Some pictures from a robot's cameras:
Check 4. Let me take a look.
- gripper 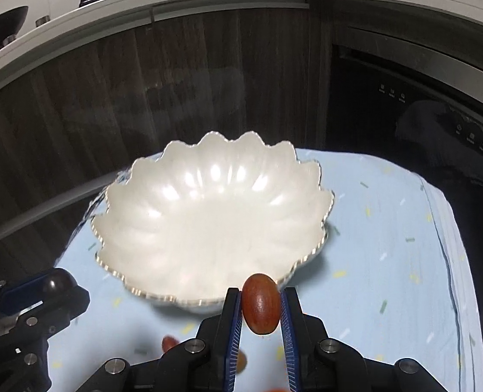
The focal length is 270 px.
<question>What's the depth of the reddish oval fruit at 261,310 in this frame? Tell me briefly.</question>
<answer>Depth: 10.6 centimetres.</answer>
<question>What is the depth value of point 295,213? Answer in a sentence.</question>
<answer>I'd estimate 33.0 centimetres.</answer>
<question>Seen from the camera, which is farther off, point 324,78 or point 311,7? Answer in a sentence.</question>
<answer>It would be point 324,78.</answer>
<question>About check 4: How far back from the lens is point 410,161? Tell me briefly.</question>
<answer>About 46.5 centimetres from the camera.</answer>
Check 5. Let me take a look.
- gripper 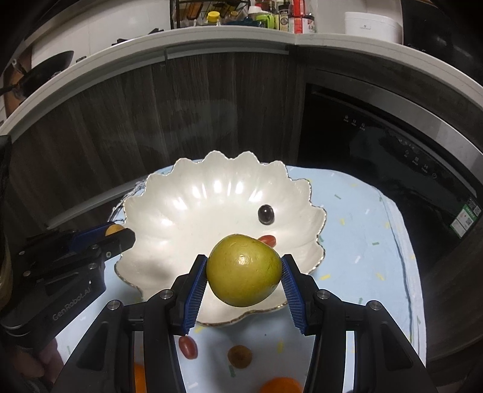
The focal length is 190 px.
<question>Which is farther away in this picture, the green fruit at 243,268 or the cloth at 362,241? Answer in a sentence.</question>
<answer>That's the cloth.</answer>
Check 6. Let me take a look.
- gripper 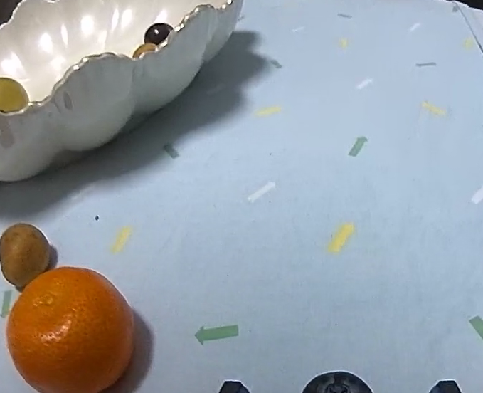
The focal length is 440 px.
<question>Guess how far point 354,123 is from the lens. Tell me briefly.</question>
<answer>Somewhere near 22.5 centimetres.</answer>
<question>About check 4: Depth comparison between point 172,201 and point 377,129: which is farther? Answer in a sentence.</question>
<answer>Point 377,129 is further away.</answer>
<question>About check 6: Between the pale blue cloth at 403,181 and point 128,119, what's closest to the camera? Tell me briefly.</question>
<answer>Should be the pale blue cloth at 403,181.</answer>
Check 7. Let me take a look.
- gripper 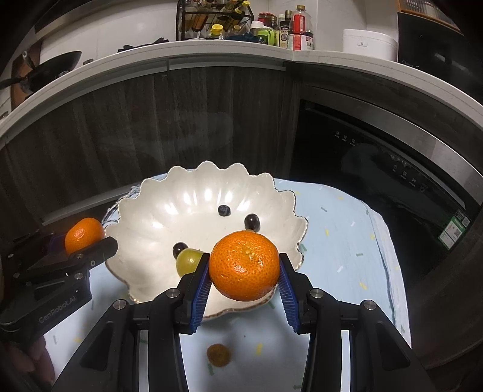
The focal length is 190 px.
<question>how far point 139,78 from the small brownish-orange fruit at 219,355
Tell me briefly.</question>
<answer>About 55.7 centimetres apart.</answer>
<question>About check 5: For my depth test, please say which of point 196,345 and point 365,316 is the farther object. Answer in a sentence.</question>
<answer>The farther one is point 196,345.</answer>
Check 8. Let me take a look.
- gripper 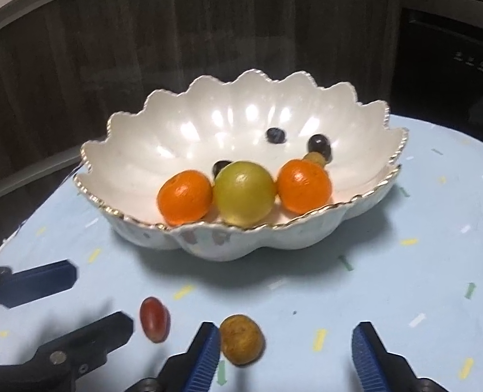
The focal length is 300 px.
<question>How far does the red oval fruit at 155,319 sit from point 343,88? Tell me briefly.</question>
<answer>About 29.3 centimetres, straight-line.</answer>
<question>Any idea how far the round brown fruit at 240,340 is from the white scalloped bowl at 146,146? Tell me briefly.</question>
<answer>Around 24.3 centimetres, point to point.</answer>
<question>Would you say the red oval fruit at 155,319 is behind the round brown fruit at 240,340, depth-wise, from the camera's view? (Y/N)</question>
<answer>Y</answer>
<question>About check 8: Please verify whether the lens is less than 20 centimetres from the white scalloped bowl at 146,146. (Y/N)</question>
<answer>N</answer>
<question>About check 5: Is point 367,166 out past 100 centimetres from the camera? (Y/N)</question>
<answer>N</answer>
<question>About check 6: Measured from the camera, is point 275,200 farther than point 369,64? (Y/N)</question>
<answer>N</answer>
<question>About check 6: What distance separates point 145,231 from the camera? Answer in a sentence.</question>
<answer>It's roughly 19.0 centimetres from the lens.</answer>
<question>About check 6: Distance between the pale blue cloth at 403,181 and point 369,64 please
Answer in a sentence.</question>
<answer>I'd say 12.7 centimetres.</answer>
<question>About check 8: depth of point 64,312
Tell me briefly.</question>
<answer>19.0 centimetres, roughly.</answer>
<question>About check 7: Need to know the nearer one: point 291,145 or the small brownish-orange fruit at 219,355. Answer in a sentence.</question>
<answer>The small brownish-orange fruit at 219,355 is closer to the camera.</answer>
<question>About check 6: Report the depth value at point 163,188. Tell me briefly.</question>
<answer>Looks like 21.1 centimetres.</answer>
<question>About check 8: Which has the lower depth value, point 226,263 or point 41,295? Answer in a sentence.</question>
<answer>Pretty sure it's point 41,295.</answer>
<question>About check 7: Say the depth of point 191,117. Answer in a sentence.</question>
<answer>I'd say 45.7 centimetres.</answer>
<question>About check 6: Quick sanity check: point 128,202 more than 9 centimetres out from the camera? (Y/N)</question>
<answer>Y</answer>
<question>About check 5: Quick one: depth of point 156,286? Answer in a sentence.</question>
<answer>The camera is 19.4 centimetres from point 156,286.</answer>
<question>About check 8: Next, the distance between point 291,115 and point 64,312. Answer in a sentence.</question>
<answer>I'd say 30.5 centimetres.</answer>
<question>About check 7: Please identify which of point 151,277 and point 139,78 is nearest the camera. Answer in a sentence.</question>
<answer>Pretty sure it's point 151,277.</answer>
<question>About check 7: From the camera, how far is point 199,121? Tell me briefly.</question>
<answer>Close to 47.7 centimetres.</answer>
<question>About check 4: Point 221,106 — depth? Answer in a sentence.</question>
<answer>I'd estimate 60.0 centimetres.</answer>
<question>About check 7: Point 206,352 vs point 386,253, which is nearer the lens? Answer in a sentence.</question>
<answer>I'd say point 206,352.</answer>
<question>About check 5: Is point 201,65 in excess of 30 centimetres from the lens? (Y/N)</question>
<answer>Y</answer>
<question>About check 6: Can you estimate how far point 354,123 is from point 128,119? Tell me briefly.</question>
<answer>About 12.1 centimetres apart.</answer>
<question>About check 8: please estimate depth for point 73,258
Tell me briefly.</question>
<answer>About 23.4 centimetres.</answer>
